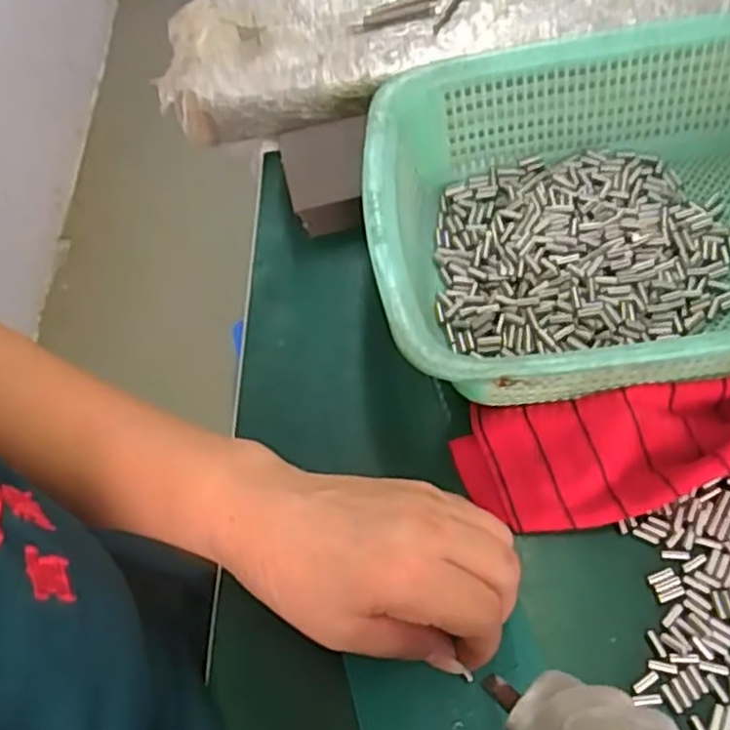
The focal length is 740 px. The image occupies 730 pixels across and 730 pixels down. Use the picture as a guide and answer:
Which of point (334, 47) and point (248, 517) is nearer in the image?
point (248, 517)

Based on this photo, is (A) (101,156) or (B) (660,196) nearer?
(B) (660,196)

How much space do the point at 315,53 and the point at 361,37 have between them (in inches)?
1.33

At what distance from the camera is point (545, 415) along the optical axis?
1.231ft

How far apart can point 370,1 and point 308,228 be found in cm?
17.5

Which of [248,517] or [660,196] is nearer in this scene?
[248,517]

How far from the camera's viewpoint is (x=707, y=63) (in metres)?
0.45

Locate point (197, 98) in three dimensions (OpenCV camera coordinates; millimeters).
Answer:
(-104, -166, 510)

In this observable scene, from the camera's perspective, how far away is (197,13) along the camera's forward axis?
0.55 m

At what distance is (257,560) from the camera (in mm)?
308

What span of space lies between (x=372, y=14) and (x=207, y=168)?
4.195 feet

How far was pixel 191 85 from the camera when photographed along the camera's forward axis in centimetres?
51.2

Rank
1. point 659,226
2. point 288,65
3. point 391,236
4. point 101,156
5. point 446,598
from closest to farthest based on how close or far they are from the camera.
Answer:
1. point 446,598
2. point 391,236
3. point 659,226
4. point 288,65
5. point 101,156

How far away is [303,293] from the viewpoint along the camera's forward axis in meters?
0.47

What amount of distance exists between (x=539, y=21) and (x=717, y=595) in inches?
15.39

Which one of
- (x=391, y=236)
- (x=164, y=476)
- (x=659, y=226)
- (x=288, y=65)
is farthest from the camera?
(x=288, y=65)

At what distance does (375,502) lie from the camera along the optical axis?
0.32 m

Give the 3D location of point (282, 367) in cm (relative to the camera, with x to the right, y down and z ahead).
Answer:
(-4.6, 0.4, 44.0)

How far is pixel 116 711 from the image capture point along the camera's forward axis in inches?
9.39

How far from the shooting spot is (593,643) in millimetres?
329

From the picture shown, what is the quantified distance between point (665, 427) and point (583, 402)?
43mm

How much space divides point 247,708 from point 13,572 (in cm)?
16.3

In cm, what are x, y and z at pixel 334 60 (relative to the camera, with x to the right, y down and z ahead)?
(-1.7, -19.5, 51.7)
